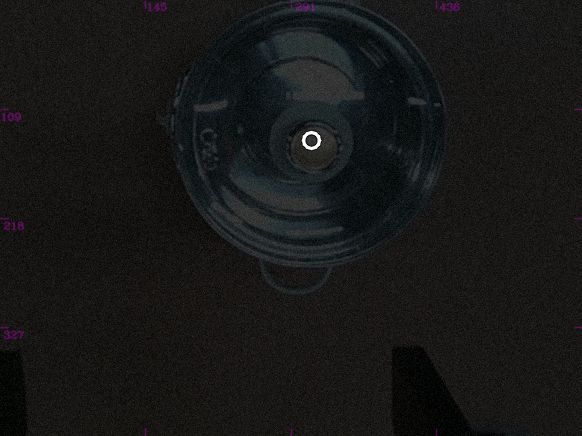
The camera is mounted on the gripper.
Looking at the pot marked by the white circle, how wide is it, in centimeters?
24.3cm.
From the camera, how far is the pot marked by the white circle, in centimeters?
50.7cm.
